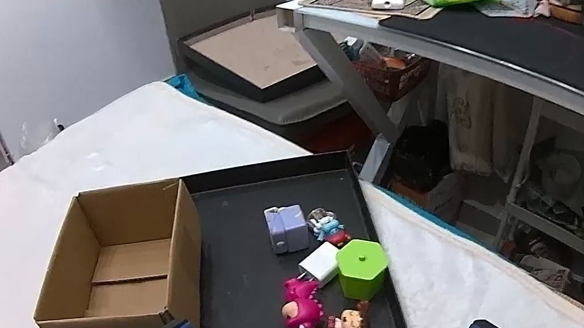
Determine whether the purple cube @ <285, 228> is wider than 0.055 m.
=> nope
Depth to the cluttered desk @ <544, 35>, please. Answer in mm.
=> approximately 432 mm
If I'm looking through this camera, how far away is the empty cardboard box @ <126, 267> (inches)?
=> approximately 18.2 in
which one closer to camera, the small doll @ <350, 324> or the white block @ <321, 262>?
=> the small doll
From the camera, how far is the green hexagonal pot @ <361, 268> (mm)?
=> approximately 413 mm
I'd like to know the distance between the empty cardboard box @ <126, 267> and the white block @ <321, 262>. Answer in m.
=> approximately 0.236 m
